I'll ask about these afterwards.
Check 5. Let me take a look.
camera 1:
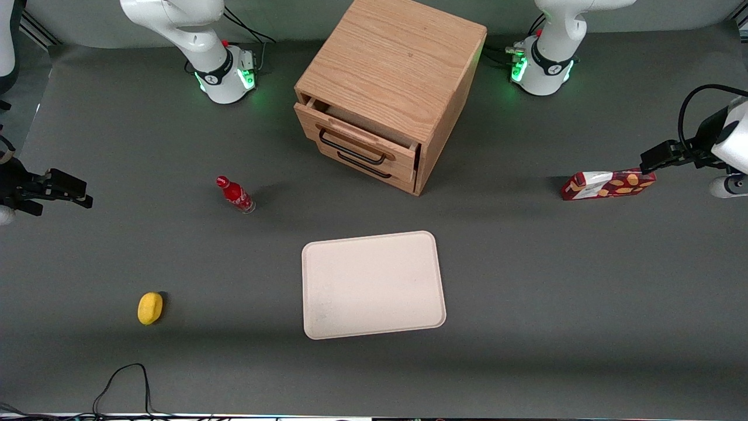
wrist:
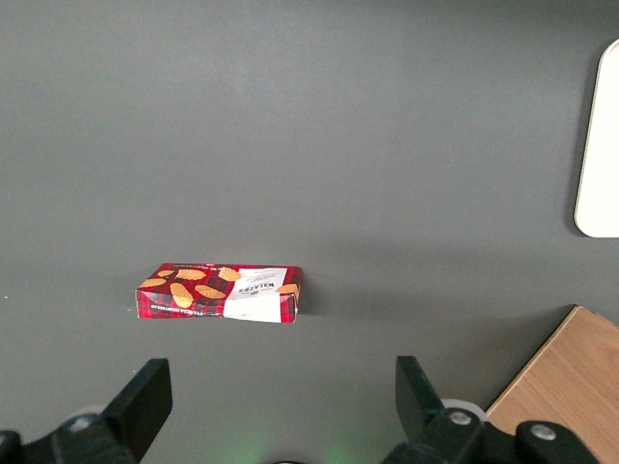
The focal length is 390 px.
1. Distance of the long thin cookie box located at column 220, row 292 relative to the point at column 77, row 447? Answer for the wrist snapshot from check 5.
Around 0.450 m.
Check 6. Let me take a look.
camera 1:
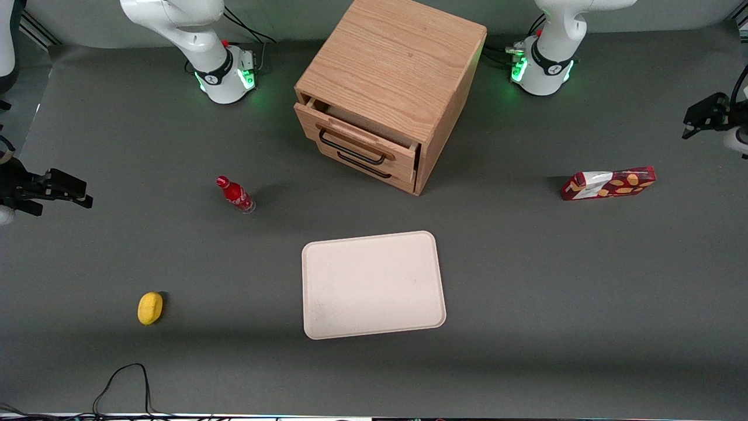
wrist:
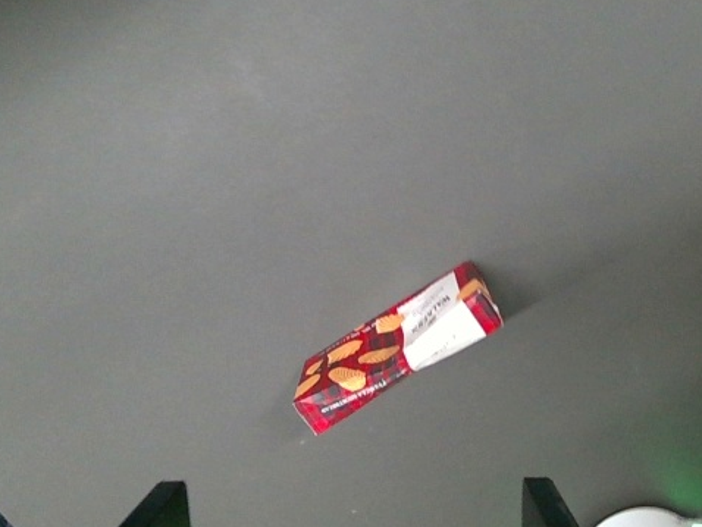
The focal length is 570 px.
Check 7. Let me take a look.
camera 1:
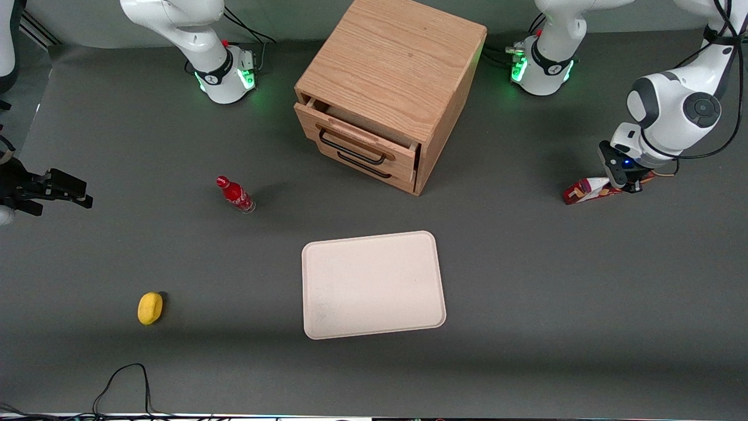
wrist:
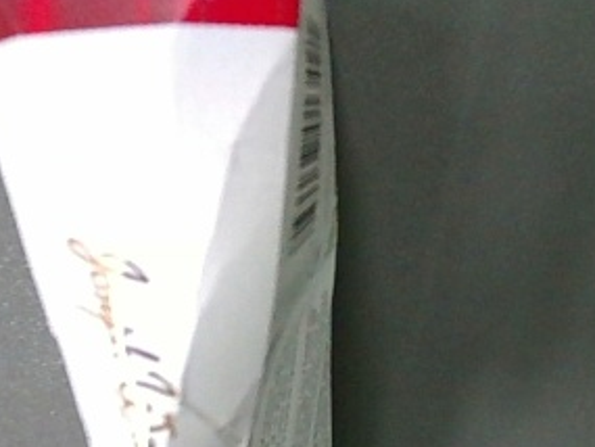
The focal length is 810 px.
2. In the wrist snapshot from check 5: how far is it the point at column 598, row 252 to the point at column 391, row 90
My estimate is 0.389 m.
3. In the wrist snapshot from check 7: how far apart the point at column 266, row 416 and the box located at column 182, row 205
It's about 0.045 m.
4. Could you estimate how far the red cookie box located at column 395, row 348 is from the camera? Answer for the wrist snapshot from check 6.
Depth: 0.546 m.
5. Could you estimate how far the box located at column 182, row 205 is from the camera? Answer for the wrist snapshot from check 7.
0.088 m or so.
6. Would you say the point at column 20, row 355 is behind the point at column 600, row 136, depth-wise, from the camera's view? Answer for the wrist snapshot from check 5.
Yes.
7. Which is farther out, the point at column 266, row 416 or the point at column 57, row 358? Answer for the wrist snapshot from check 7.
That would be the point at column 57, row 358.
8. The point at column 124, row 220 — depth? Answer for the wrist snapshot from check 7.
Somewhere near 0.088 m.
